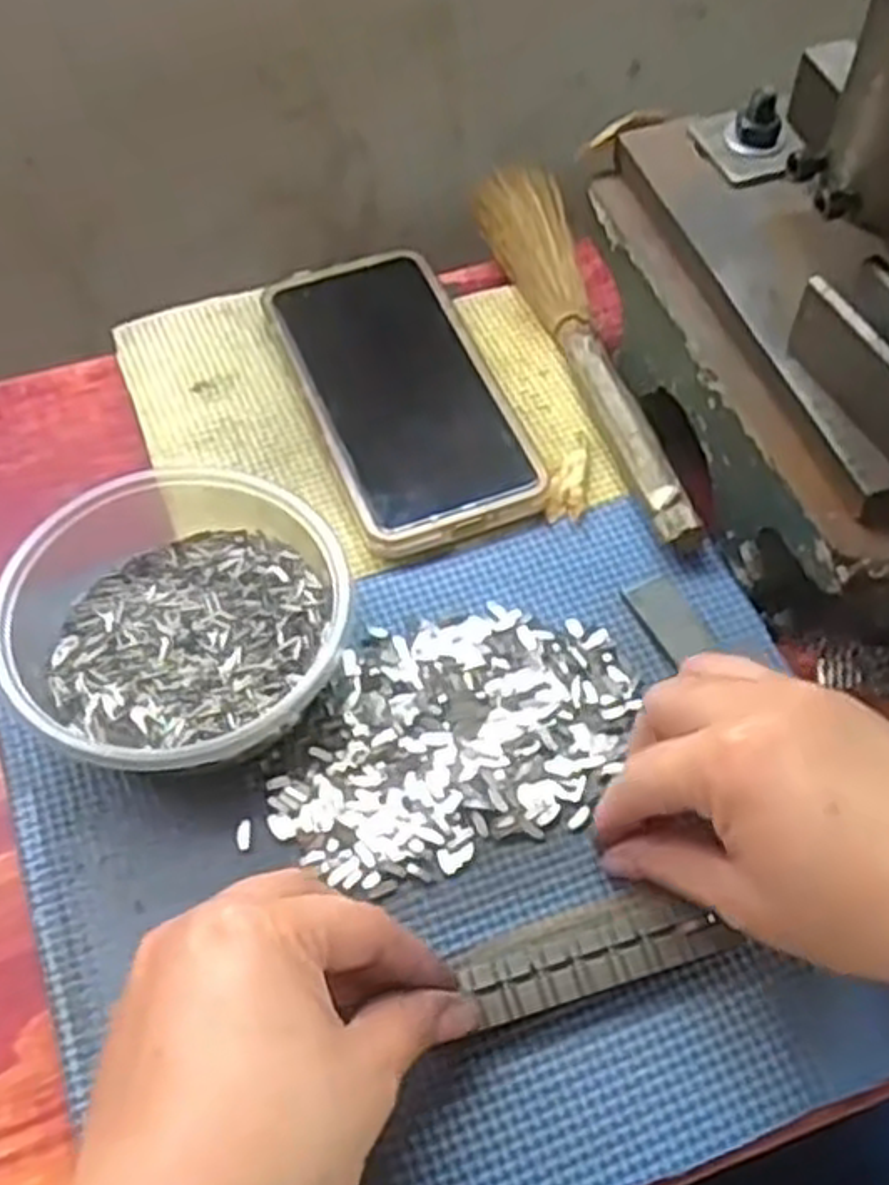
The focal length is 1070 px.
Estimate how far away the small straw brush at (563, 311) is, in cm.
45.8
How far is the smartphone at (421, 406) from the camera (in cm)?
44.5
